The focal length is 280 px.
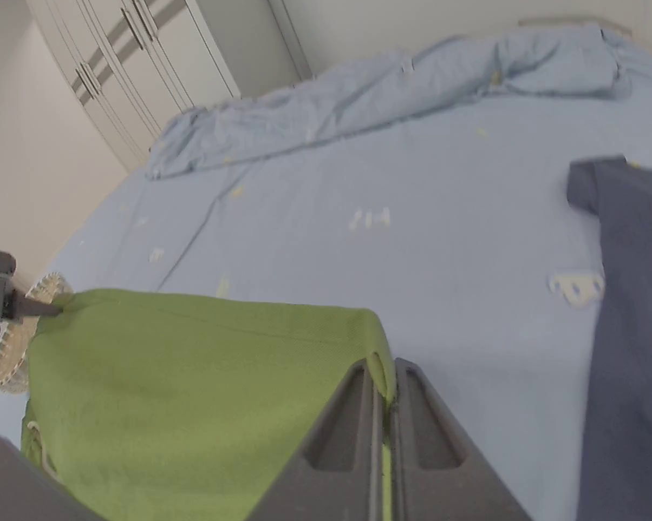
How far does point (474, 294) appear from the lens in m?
0.215

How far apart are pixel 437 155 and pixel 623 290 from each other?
28.5 centimetres

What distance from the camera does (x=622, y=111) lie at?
0.244 metres

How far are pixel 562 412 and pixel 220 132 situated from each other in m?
0.852

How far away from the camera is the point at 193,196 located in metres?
0.596

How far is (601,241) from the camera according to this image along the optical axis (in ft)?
0.542

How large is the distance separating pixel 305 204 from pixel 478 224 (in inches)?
9.35

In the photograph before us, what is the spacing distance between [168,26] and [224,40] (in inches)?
11.42

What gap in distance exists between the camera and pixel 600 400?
0.392 feet

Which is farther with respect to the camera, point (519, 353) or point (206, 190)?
point (206, 190)

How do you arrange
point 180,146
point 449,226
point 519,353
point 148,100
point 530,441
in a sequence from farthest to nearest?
point 148,100 → point 180,146 → point 449,226 → point 519,353 → point 530,441

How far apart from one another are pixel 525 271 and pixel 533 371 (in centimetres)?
8.7

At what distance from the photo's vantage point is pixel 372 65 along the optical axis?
56.1cm

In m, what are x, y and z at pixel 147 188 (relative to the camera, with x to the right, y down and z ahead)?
(-0.574, -0.208, 0.815)

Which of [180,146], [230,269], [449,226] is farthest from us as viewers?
[180,146]

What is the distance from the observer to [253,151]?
0.602 m

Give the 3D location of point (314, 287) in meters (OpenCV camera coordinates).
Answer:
(-0.012, 0.027, 0.295)

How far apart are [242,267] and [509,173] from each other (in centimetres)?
35.4

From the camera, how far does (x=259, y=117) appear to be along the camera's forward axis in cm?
62.6

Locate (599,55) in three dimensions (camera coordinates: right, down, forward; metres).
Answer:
(0.477, -0.355, 0.263)

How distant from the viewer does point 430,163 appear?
0.346 metres

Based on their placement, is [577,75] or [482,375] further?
[577,75]

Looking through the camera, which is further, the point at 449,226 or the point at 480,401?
the point at 449,226
